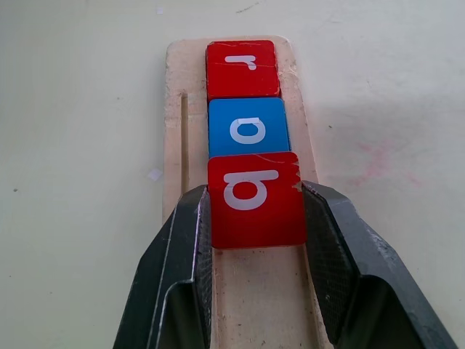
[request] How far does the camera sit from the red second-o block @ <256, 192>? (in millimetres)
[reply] 95 mm, roughly.
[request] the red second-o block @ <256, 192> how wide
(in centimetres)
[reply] Just about 3.0 cm.
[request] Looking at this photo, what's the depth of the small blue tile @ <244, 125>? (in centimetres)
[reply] About 11.5 cm from the camera.
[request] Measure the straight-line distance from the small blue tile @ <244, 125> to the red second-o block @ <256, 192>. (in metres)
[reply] It's about 0.032 m.
